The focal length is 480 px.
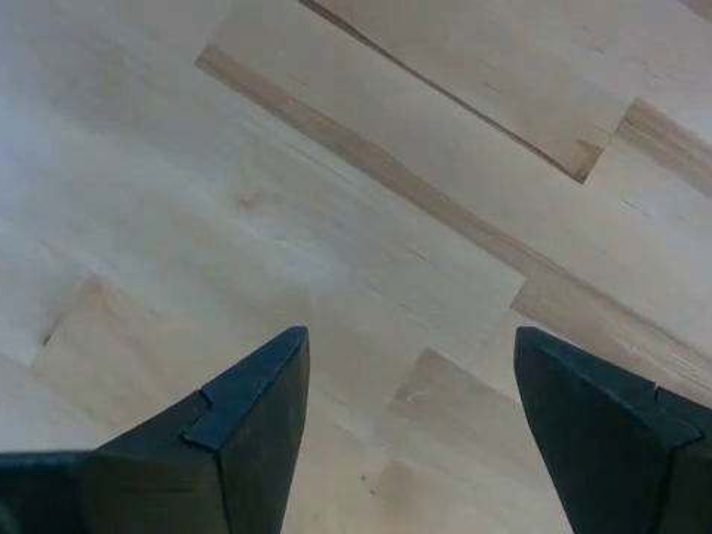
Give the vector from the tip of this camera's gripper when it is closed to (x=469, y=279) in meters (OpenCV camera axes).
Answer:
(0.029, -0.013, 0.079)

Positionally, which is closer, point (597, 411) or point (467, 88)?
point (597, 411)

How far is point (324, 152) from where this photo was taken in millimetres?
189

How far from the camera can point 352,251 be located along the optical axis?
0.188m

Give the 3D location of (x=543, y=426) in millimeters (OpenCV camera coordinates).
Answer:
(36, 31, 91)

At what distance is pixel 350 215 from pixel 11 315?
0.439 feet

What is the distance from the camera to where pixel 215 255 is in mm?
188

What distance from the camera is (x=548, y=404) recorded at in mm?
88

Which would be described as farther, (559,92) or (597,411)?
(559,92)

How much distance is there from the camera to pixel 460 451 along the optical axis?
7.32 inches

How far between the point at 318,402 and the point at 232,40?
5.69 inches

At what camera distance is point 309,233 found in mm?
188

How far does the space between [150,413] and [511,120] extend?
18.0cm

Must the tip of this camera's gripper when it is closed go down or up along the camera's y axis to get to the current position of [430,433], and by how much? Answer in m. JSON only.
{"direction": "down", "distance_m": 0.047}

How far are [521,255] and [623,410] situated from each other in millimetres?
126

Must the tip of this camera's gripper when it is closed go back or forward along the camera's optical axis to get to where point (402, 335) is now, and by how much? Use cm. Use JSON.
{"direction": "forward", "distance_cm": 7.9}

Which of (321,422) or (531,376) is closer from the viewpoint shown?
(531,376)

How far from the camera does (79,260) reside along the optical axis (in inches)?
7.40

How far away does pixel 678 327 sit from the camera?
0.614 ft

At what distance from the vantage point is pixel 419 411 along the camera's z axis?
0.186m

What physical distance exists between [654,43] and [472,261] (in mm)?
118

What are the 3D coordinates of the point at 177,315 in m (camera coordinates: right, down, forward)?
(-0.068, 0.018, 0.187)

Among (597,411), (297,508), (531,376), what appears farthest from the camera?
(297,508)

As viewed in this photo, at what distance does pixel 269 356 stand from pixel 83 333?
134 mm

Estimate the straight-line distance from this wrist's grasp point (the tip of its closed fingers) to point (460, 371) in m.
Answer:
0.085

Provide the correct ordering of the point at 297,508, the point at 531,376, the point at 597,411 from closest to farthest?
the point at 597,411, the point at 531,376, the point at 297,508

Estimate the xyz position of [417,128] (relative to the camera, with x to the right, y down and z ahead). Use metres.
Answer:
(0.024, -0.055, 0.189)
